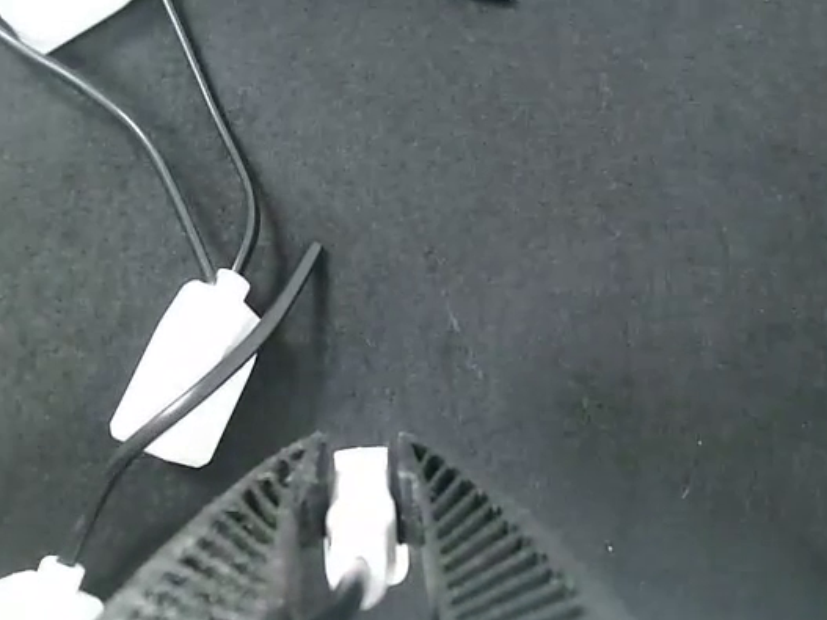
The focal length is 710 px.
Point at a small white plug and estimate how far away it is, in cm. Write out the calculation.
Location: (360, 518)
Endpoints: (325, 531), (397, 526)
Size in the image = sqrt((397 - 325)^2 + (531 - 526)^2) = 72 px
Real size ≈ 1.2 cm
Distance from the camera = focal length * real size / size in the image = 710 * 1.2 / 72 = 11.8 cm
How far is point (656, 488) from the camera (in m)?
0.209
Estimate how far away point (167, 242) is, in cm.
23.1
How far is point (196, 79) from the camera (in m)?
0.242
